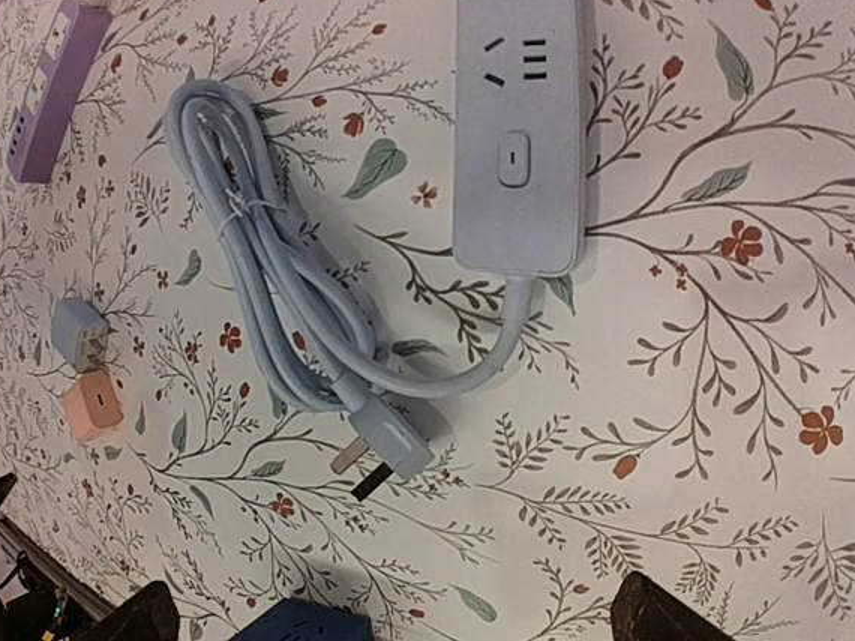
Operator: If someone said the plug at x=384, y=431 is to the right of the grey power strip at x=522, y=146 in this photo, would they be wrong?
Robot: yes
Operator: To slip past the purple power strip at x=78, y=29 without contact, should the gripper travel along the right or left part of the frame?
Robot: right
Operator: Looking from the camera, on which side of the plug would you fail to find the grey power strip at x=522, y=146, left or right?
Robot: left
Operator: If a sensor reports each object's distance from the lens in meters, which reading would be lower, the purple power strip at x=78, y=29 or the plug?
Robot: the plug
